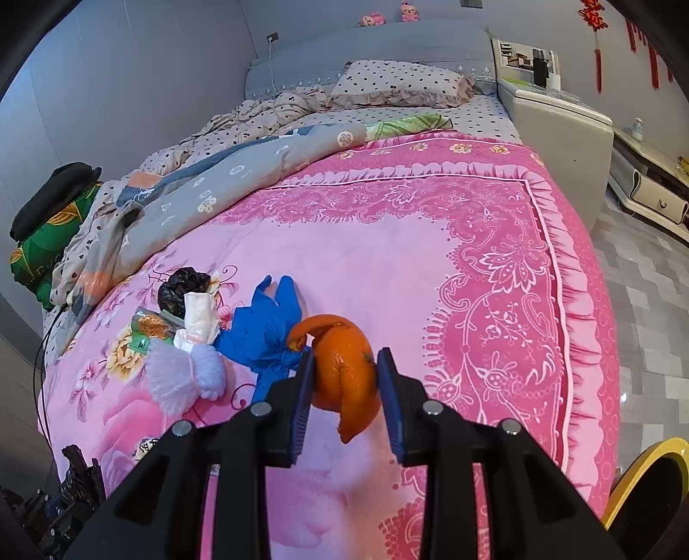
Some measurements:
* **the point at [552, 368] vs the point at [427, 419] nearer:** point at [427, 419]
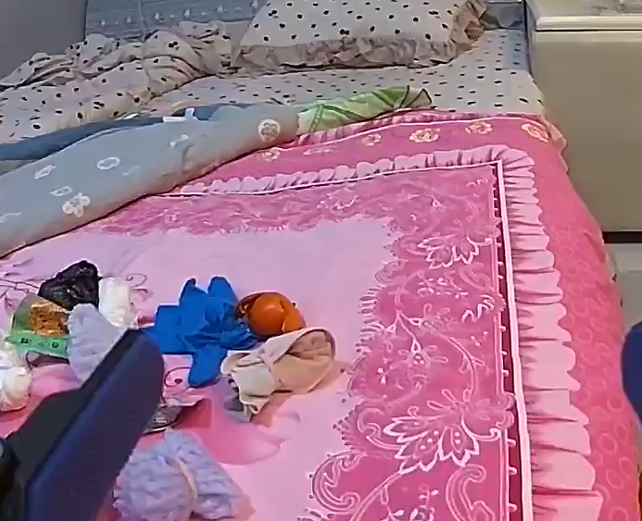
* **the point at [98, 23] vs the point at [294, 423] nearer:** point at [294, 423]
